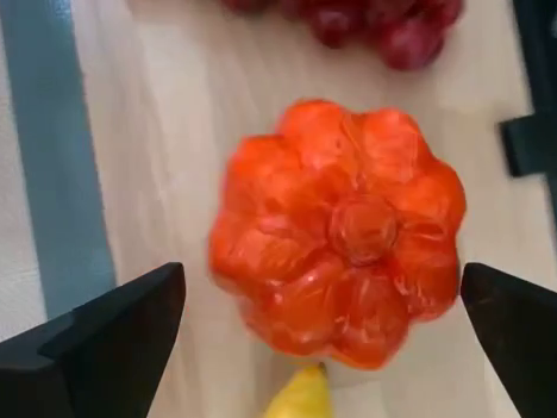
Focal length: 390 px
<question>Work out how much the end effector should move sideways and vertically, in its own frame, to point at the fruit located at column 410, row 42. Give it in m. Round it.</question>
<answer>0.04 metres right / 0.07 metres up.</answer>
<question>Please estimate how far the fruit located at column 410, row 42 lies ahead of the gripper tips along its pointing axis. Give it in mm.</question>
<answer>65 millimetres.</answer>
